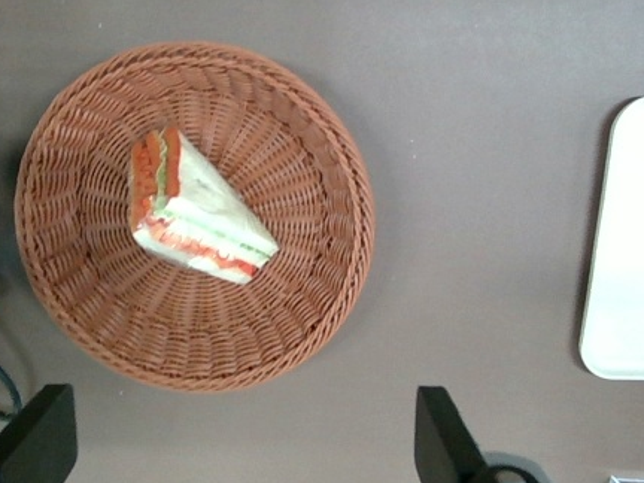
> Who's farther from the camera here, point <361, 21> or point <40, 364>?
point <40, 364>
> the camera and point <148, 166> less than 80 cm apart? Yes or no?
yes
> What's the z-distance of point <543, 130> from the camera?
51.3 cm
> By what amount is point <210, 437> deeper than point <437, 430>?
45.9 cm
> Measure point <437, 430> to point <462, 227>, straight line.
42.4 cm
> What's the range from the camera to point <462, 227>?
53.5 cm
